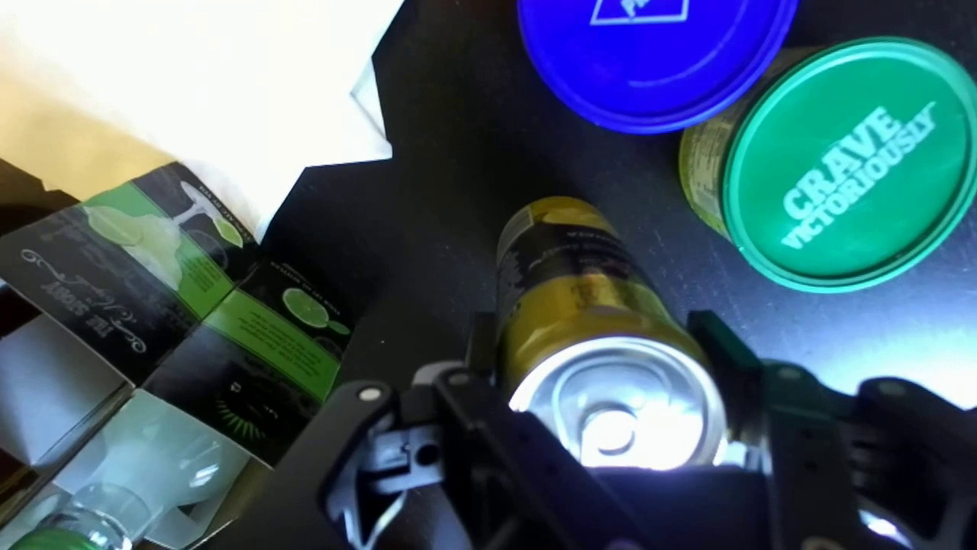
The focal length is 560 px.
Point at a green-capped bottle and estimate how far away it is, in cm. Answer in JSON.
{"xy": [159, 443], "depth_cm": 17.3}
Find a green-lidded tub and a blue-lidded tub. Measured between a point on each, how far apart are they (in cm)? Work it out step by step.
Green-lidded tub: at (847, 169), depth ≈ 19.6 cm
Blue-lidded tub: at (664, 61), depth ≈ 18.3 cm
Offset across the image ≈ 7.5 cm
Depth offset = 19.6 − 18.3 = 1.3 cm
Straight-line distance = √(offset across the image² + depth offset²) = √(7.5² + 1.3²) = 7.6 cm
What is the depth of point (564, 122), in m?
0.250
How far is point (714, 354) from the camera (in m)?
0.145
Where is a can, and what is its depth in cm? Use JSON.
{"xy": [580, 298], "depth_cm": 14.8}
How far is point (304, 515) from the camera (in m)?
0.084
